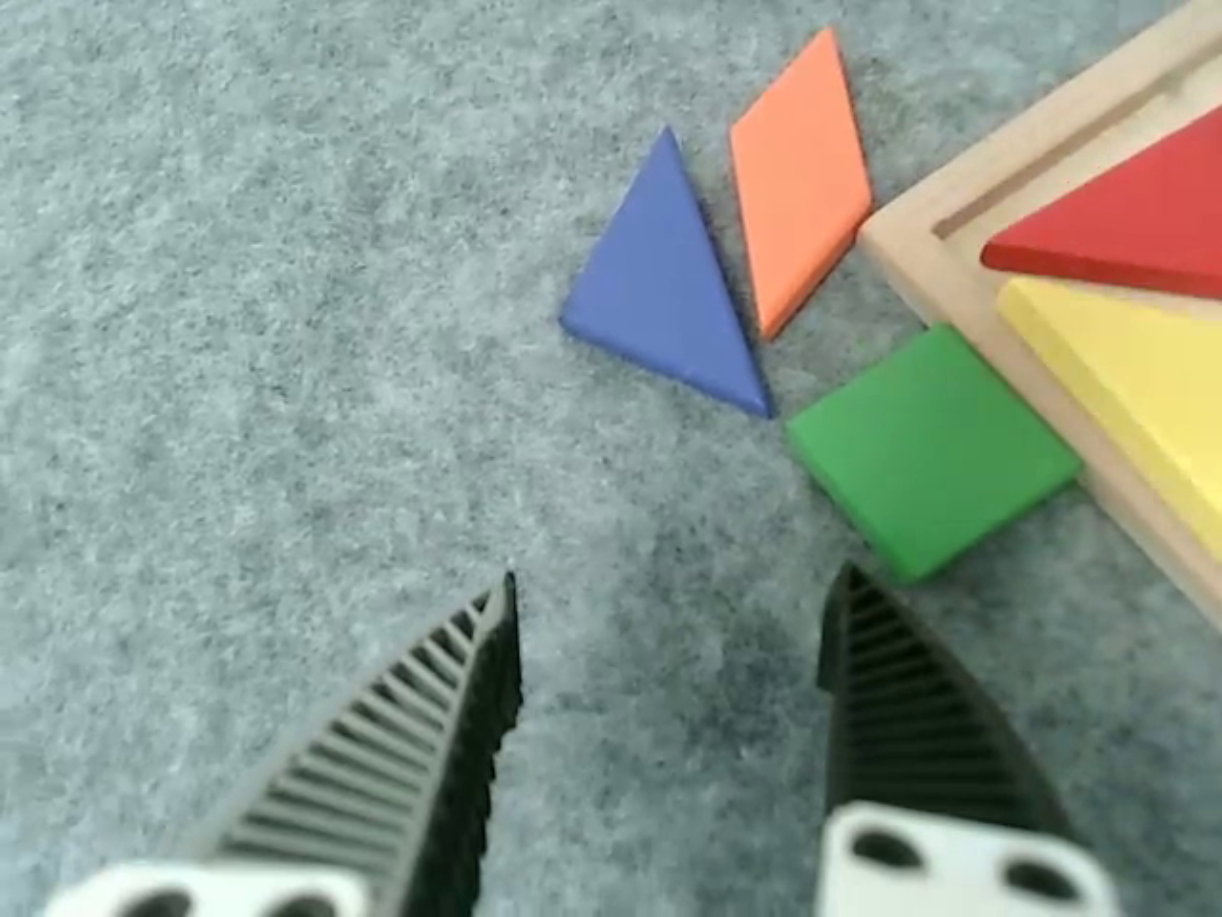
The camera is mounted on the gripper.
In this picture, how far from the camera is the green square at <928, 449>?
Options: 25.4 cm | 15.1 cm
15.1 cm
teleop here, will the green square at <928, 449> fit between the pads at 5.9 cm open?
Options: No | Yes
Yes
